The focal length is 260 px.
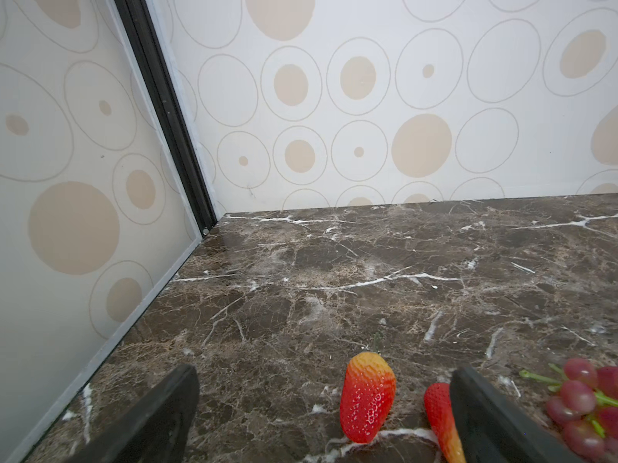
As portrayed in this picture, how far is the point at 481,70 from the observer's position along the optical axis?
1.295ft

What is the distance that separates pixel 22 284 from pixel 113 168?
17.1 cm

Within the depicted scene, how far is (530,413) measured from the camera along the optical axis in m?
0.189

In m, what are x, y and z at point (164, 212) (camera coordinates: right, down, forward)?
(-0.254, -0.031, 0.478)

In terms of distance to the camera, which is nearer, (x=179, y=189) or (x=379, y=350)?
(x=379, y=350)

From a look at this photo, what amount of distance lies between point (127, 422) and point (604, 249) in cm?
50.2

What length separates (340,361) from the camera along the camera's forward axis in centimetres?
24.6

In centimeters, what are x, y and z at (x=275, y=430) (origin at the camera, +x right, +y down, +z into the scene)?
(-2.6, 14.7, 20.7)

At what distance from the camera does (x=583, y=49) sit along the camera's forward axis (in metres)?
0.363

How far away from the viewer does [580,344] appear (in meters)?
0.223

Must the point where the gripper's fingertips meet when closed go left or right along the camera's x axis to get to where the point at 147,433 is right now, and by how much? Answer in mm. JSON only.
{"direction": "left", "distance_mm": 47}

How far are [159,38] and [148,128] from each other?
136 mm

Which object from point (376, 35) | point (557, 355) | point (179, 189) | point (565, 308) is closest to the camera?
point (557, 355)

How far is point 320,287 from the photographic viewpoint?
332mm

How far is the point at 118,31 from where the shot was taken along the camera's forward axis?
15.67 inches

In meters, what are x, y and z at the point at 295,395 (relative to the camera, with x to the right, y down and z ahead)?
(-0.011, 0.133, 0.226)

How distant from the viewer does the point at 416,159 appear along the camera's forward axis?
18.55 inches

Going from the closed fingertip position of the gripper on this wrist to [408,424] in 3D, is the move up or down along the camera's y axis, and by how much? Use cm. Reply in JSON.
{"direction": "down", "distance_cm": 8.8}

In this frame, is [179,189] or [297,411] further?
[179,189]

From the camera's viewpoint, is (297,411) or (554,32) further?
(554,32)

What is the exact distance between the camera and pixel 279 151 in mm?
497

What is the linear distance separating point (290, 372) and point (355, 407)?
0.248 feet

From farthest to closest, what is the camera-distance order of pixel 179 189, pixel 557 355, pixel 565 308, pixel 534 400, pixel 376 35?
pixel 179 189
pixel 376 35
pixel 565 308
pixel 557 355
pixel 534 400

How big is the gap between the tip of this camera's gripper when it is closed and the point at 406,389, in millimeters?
163

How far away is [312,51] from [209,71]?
0.176 metres

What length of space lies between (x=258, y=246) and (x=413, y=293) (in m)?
0.246

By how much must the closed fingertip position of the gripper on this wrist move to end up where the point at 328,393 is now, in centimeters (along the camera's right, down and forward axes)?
(1.3, 8.0, 12.9)
